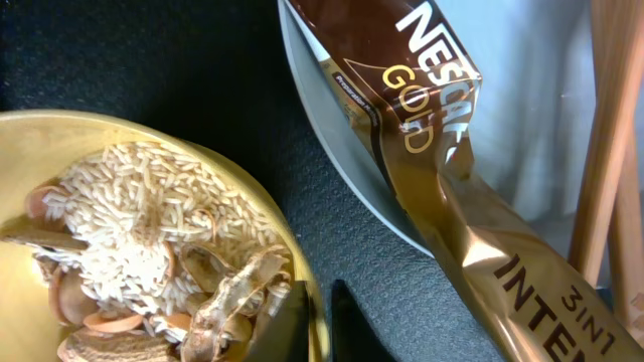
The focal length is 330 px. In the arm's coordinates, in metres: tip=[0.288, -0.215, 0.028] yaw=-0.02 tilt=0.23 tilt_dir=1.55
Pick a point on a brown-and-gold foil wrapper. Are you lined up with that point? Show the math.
Brown-and-gold foil wrapper: pixel (404, 76)
Spot straight below the gripper: (320, 248)
Error right in the picture ≈ 0.023 m
Error up in the picture ≈ 0.061 m
Picture right, in the arm's axes = (cos(yaw), sin(yaw)) = (cos(-0.02), sin(-0.02)) = (1.000, -0.020)
Picture up, in the arm's axes = (-sin(yaw), cos(yaw)) = (0.020, 1.000)
Move = error right × picture right + error up × picture up = 0.023 × (1.000, -0.020) + 0.061 × (0.020, 1.000) = (0.024, 0.061) m
New position = tip + move = (0.288, -0.215) + (0.024, 0.061) = (0.312, -0.154) m
Length of the move = √(0.024² + 0.061²) = 0.066 m
Lined up (within 0.02 m)? 0.066 ≥ 0.02, so no
